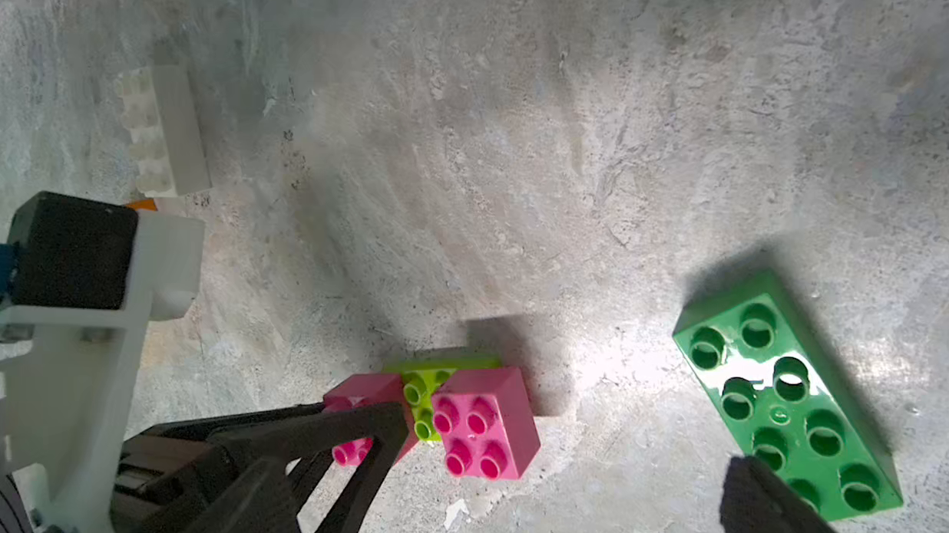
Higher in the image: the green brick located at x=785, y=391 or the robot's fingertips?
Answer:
The green brick located at x=785, y=391
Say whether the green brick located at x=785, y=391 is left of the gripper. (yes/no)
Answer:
No
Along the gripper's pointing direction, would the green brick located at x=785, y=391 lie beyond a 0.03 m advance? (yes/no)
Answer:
Yes
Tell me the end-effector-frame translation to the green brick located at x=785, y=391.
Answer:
0.080 m to the right; 0.025 m down; 0.046 m forward
